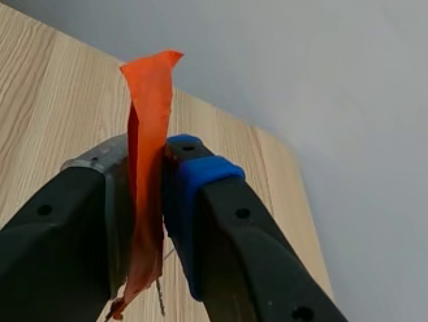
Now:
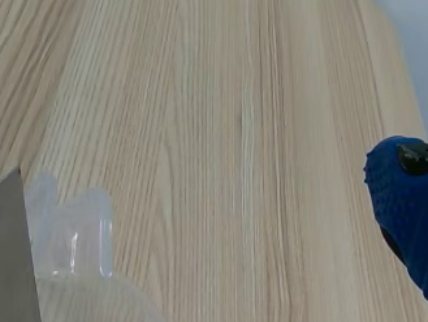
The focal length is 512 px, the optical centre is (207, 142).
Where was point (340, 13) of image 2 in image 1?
[241, 154]
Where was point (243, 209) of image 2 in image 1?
out of view
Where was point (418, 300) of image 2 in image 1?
out of view
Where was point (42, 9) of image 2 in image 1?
out of view
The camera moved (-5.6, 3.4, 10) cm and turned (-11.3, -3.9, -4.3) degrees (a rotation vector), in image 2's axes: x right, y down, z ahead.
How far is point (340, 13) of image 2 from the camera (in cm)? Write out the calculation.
Same point in image 1: (241, 154)
Lens distortion: small
With the camera's turn undone = (241, 154) rotated by (11.3, 3.9, 4.3) degrees = (280, 56)
Shift in x = 280 - 340 = -60 px
Pixels from centre = 280 - 207 = 73 px
Depth = (focal length * move right - pixels from centre * move ahead) / shift = (512 * (-5.6) - 73 * 10) / (-60) = (-2867.2 - 730) / (-60) = -3597.2 / (-60) = 60.0 cm
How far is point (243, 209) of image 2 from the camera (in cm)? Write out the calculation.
Same point in image 1: out of view, so can't triangulate
Estimated depth: about 35.2 cm
